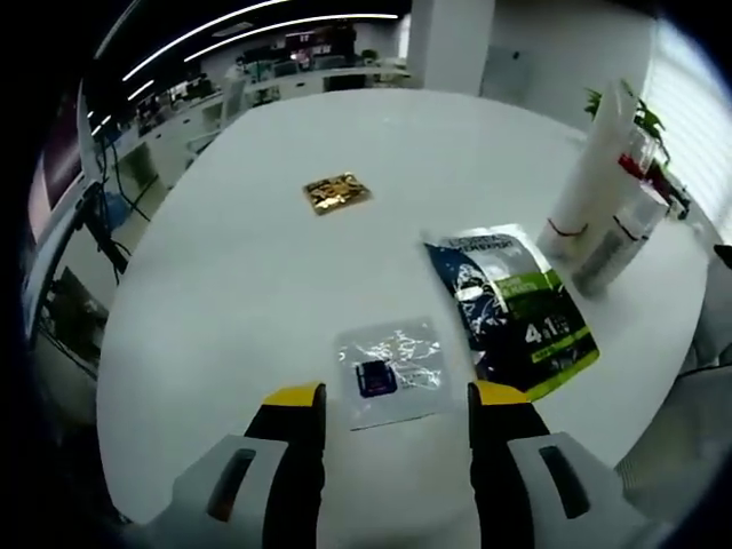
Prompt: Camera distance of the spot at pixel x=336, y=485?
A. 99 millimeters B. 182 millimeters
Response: A.

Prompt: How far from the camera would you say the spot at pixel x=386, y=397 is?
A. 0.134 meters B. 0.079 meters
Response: A.

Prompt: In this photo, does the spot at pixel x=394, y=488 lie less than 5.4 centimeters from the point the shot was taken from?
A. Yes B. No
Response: B.

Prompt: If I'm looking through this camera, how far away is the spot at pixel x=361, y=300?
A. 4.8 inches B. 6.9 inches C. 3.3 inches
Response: B.

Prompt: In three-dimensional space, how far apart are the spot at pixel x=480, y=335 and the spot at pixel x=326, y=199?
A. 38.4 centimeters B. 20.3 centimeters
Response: B.

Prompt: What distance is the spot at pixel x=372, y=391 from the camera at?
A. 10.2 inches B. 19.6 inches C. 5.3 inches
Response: C.

